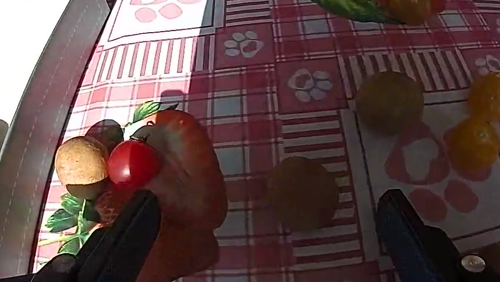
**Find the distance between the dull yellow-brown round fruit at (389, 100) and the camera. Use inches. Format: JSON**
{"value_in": 4.8}

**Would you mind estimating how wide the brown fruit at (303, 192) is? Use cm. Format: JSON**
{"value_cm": 2.4}

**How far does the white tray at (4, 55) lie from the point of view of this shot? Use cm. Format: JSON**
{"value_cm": 17.9}

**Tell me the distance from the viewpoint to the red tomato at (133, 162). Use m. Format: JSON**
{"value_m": 0.120}

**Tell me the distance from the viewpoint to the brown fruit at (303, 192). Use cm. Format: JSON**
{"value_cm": 10.7}

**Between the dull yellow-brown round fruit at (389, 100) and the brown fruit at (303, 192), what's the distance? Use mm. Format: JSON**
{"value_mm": 47}

